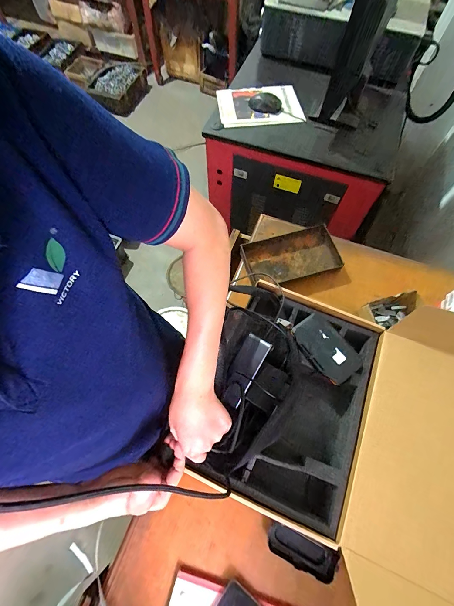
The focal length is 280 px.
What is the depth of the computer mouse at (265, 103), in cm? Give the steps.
Endpoints: (248, 101), (281, 105)
Physical size ≈ 11.1 cm
Size in the image = √((281 − 248)² + (105 − 101)²) = 33 px
Depth = focal length × physical size / size in the image = 280 × 11.1 / 33 = 94.2 cm
